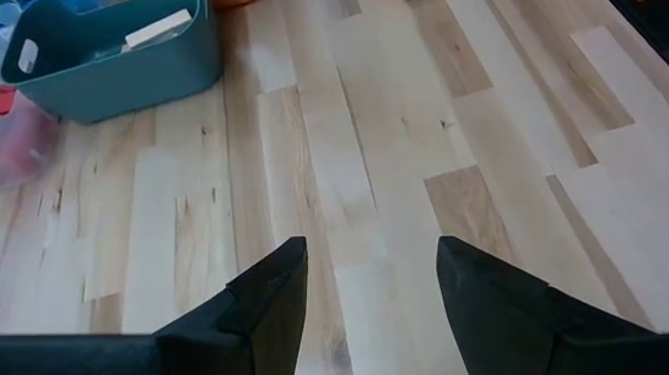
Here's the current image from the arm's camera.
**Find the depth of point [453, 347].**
26.6 cm.

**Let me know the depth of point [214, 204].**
35.8 cm.

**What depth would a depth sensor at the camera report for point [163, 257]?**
34.0 cm.

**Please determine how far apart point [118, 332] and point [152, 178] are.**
14.4 cm.

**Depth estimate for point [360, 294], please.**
29.5 cm.

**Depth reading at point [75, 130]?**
44.0 cm.

